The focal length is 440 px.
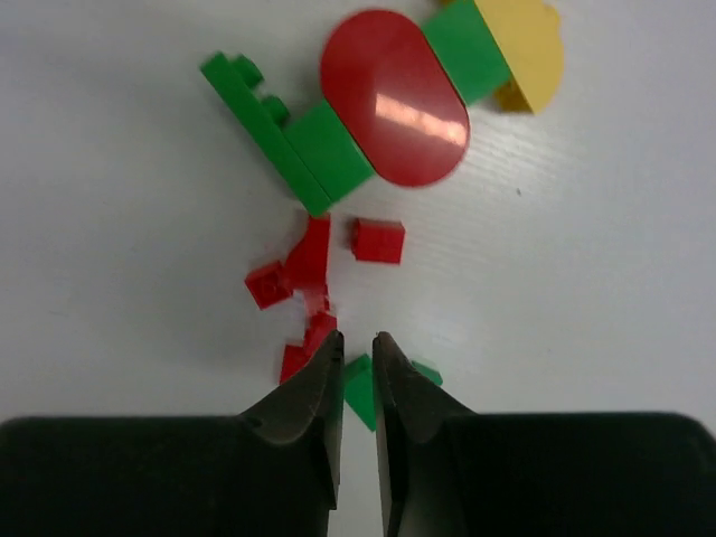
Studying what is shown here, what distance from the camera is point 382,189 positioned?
0.191 m

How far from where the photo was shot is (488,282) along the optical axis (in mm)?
210

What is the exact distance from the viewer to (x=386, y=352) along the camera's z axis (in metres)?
0.117

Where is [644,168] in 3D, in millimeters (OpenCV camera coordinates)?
(127, -46, 196)

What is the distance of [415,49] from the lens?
0.145 m

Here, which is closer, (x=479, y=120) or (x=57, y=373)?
(x=479, y=120)

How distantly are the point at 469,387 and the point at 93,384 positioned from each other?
7.38 inches

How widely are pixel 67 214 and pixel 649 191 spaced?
258mm

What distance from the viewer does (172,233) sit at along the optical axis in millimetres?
191

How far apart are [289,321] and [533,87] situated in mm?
141

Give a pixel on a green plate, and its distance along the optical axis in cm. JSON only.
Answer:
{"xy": [281, 134], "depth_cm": 15.1}

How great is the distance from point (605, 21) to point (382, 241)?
0.413 feet

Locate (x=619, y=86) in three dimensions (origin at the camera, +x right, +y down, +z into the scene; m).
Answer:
(0.108, -0.078, 0.184)

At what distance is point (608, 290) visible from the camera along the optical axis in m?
0.216

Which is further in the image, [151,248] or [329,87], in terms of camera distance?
[151,248]

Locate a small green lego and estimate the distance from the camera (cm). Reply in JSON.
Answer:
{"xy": [360, 386], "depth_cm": 21.0}

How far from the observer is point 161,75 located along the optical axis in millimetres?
170

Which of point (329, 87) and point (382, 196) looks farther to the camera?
point (382, 196)

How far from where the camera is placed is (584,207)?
0.200m
